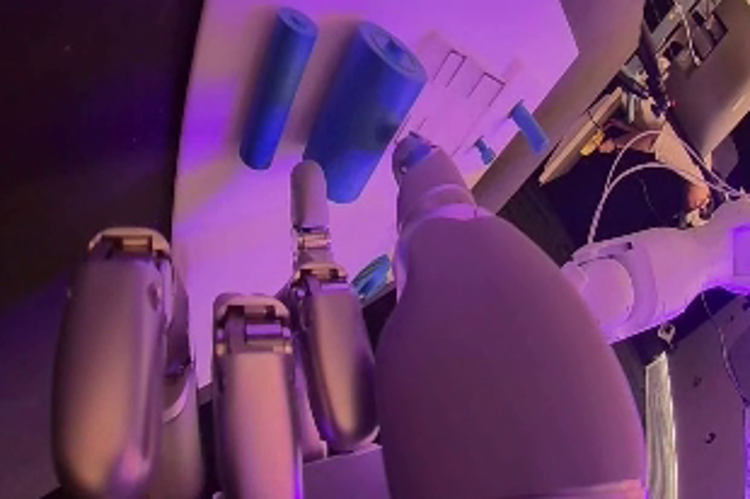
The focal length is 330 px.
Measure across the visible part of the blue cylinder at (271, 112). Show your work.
Real size ≈ 4.9 cm
Edges: (255, 169), (300, 13)
Apparent size = sqrt((300 - 255)^2 + (169 - 13)^2) = 162 px
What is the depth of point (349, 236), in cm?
27.3
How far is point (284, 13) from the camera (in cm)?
8.9
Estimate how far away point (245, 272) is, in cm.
19.7
